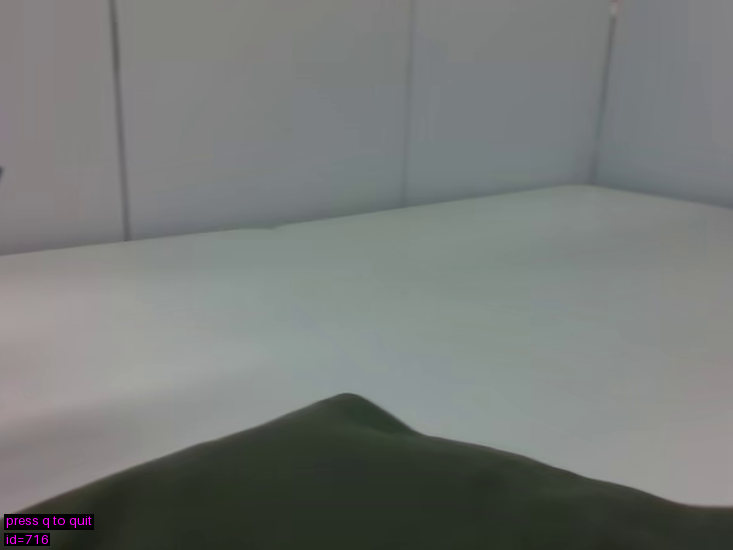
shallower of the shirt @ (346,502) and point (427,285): The shirt @ (346,502)
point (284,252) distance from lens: 80 centimetres
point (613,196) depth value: 115 centimetres
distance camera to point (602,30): 119 centimetres
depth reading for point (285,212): 96 centimetres
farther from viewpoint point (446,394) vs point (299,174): Point (299,174)
